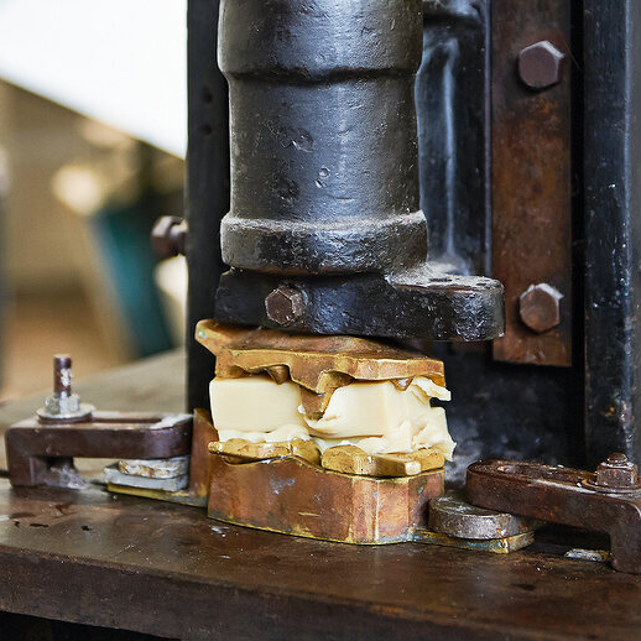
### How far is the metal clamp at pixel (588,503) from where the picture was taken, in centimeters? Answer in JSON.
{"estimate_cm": 120.0}

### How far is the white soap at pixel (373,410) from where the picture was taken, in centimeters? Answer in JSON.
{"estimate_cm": 124.3}

